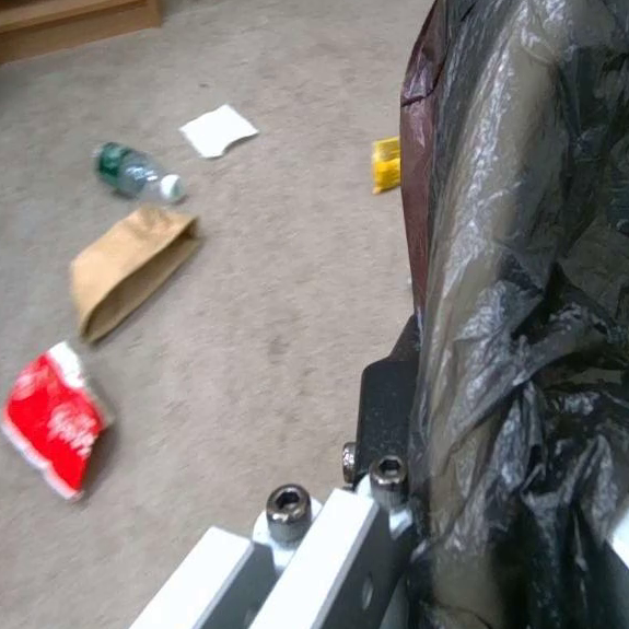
Input: which one closer to camera, the white scrap or the brown bag?
Output: the brown bag
Input: So how far away from us is the red wrapper in this picture? Report lengths in inches. Round it.
Output: approximately 24 inches
Input: The length of the green bottle is what? Report lengths in inches. Round it.
Output: approximately 6 inches
